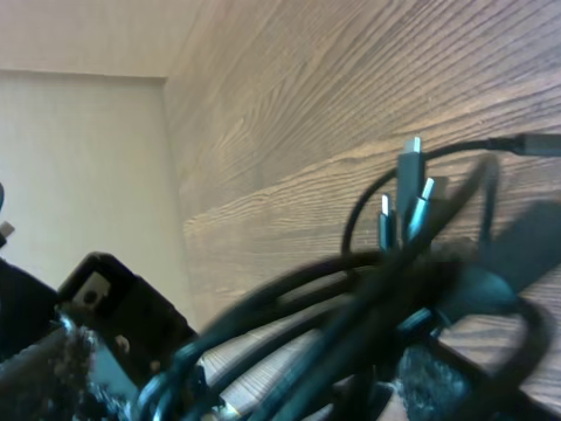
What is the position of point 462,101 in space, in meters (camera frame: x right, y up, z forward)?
(0.132, 0.080, 0.286)

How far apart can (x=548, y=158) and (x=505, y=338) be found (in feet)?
0.418

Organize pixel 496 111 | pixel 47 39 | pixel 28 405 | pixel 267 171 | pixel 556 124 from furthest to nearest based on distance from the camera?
pixel 47 39, pixel 267 171, pixel 496 111, pixel 556 124, pixel 28 405

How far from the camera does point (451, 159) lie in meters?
0.298

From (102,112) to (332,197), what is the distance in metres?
0.754

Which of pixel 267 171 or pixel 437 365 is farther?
pixel 267 171

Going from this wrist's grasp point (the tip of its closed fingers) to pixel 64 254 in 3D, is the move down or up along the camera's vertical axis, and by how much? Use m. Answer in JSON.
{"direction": "down", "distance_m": 0.069}

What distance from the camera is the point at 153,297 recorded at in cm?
18.5

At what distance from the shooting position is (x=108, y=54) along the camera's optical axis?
0.807m

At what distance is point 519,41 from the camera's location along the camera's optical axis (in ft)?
0.817

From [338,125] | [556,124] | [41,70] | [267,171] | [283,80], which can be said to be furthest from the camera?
[41,70]

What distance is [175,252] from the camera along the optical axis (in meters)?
0.987

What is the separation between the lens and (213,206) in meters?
0.763

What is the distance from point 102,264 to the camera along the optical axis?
0.545 ft

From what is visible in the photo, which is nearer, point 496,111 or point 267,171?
point 496,111

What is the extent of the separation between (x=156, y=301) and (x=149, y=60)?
32.46 inches

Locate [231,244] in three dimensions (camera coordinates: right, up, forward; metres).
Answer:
(-0.091, -0.063, 0.697)

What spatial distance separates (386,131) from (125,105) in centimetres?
81.5

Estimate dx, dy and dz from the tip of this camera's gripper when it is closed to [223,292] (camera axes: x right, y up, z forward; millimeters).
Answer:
(-108, -132, 669)

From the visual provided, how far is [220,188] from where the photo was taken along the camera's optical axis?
72.0cm

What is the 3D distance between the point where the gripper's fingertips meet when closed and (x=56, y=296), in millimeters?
107

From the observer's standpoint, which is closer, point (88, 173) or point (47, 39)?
point (47, 39)

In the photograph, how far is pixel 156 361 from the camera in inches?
6.45

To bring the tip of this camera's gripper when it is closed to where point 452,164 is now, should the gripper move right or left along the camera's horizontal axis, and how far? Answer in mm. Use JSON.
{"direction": "right", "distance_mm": 138}

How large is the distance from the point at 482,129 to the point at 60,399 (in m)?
0.290

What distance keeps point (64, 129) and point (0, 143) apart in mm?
141

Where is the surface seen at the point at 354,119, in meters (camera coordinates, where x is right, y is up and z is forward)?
(0.073, 0.090, 0.385)
